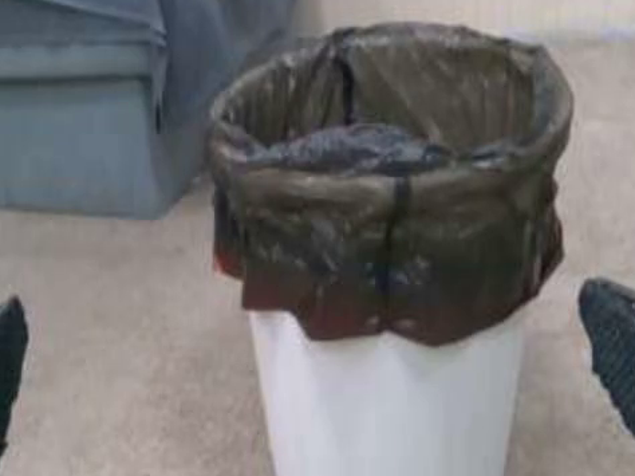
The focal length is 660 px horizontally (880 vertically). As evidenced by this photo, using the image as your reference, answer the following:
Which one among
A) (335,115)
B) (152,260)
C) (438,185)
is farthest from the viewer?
(152,260)

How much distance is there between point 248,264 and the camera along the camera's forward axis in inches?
16.40

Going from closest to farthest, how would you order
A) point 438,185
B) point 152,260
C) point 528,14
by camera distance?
point 438,185, point 152,260, point 528,14

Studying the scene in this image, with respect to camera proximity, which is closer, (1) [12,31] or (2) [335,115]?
(2) [335,115]

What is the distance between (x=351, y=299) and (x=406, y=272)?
0.111 ft

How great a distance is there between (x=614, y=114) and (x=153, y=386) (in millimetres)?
858

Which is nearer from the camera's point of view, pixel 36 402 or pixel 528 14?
pixel 36 402

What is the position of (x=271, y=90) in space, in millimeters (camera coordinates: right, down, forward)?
(-38, -87, 530)

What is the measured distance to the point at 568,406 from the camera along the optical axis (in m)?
0.617

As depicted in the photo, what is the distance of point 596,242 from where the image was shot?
842 mm

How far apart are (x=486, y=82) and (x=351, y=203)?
8.08 inches

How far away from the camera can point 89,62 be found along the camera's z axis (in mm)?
889

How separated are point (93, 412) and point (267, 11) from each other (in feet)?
2.570

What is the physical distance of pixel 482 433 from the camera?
0.453 m

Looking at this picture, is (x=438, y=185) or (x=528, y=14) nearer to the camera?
(x=438, y=185)

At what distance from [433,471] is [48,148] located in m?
0.760

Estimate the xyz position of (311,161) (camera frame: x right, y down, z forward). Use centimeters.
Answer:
(-0.5, -3.2, 37.7)

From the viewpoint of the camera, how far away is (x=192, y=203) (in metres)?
1.017

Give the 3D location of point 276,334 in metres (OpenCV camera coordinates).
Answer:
(-0.029, 0.050, 0.448)

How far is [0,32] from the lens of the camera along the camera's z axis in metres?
0.896

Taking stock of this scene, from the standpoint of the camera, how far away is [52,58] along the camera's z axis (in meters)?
0.899

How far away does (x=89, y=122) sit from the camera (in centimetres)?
94.5

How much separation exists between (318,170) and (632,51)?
1238mm
